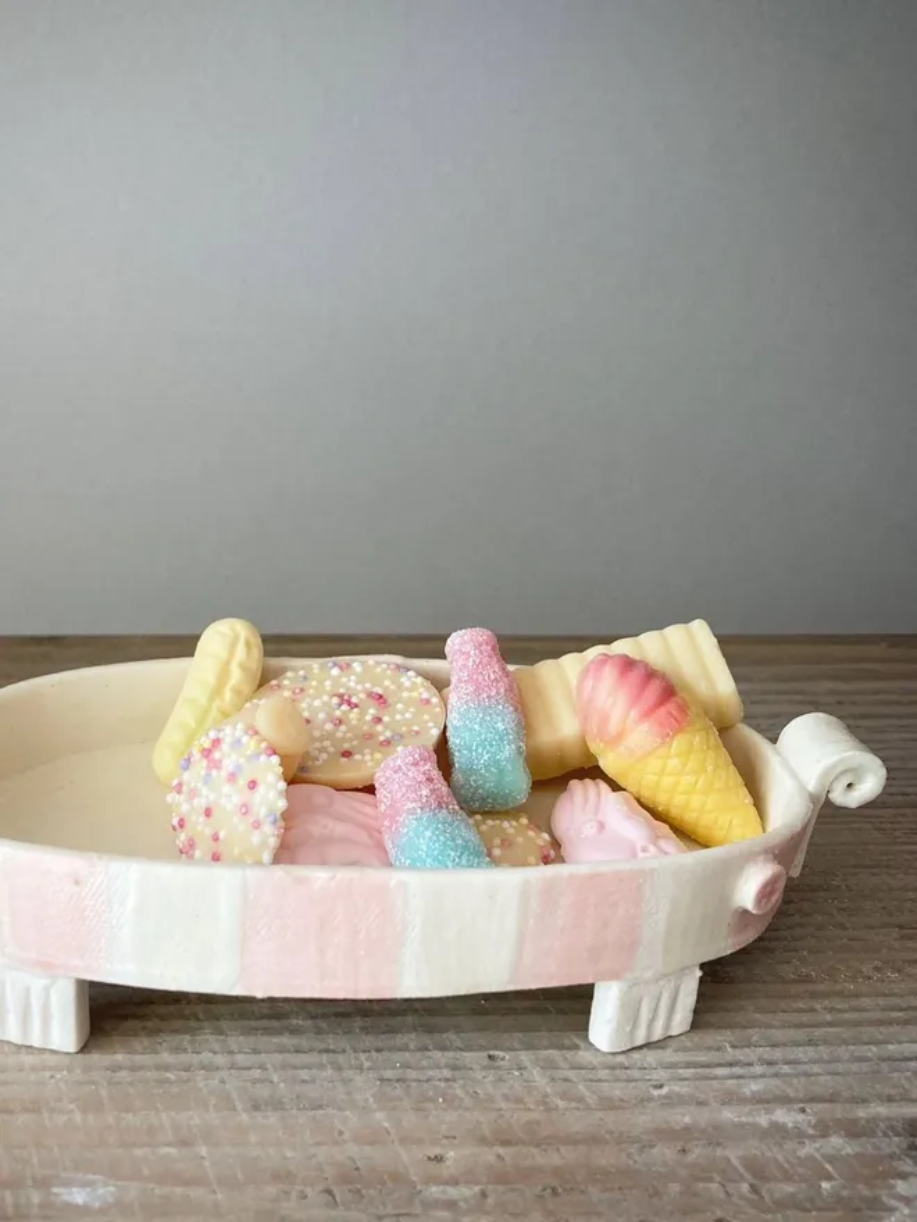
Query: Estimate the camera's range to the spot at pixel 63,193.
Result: ~0.505 m.
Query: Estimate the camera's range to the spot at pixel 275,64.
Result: ~0.502 m.
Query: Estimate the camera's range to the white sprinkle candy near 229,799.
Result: ~0.347 m.
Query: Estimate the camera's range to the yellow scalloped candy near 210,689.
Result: ~0.378 m.
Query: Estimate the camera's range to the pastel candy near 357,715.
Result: ~0.382 m.
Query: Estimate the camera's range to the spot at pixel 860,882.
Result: ~0.410 m.
